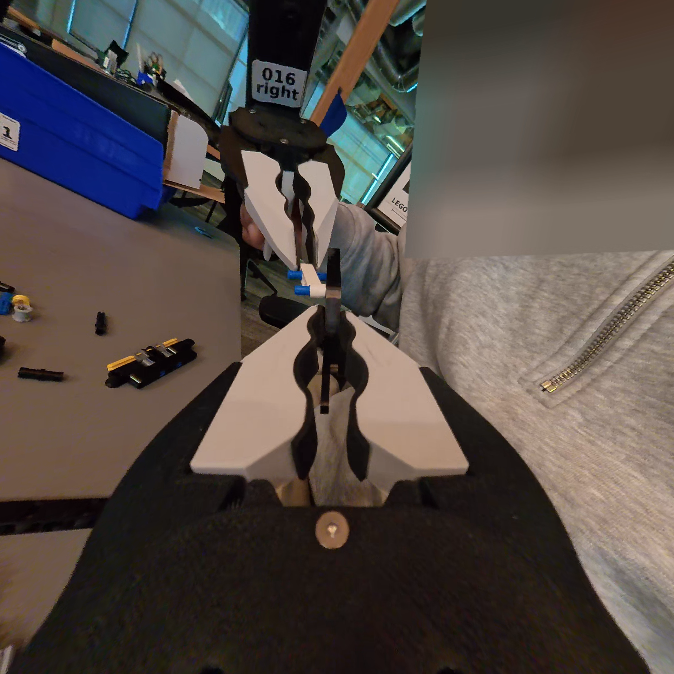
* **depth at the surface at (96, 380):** 16.3 cm
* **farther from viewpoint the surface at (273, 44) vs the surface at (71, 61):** the surface at (71, 61)
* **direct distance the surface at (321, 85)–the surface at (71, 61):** 596.5 cm
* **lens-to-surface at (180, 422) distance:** 7.5 cm
